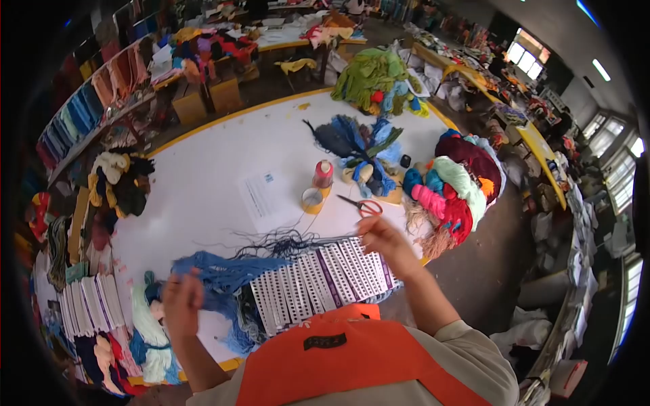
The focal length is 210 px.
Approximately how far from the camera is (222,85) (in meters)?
1.712

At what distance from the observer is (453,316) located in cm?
32.7

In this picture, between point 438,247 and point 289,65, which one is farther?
point 289,65

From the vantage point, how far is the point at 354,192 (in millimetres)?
927

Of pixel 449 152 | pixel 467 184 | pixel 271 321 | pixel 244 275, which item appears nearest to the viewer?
pixel 271 321

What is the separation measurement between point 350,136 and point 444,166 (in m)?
0.490

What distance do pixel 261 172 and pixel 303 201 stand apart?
0.270m

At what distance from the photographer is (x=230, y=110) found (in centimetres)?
210.6

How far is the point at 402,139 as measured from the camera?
114.6 cm

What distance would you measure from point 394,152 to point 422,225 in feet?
1.394

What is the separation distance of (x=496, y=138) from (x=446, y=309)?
2849mm

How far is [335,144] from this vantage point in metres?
1.019

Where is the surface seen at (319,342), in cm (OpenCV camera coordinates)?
(-1.8, 19.0, 24.4)

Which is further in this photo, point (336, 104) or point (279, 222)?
point (336, 104)

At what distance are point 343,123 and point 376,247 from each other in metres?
0.913

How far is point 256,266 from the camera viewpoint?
715 mm

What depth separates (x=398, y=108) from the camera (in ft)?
3.963

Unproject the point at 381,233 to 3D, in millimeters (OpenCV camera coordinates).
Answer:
(90, 52, 374)

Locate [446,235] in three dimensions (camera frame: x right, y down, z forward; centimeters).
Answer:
(52.7, 14.0, 85.3)

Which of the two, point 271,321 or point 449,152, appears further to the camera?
point 449,152

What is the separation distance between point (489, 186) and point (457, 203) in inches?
10.29

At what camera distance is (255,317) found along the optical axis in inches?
22.83

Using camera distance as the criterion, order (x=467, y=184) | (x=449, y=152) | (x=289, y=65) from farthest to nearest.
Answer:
1. (x=289, y=65)
2. (x=449, y=152)
3. (x=467, y=184)
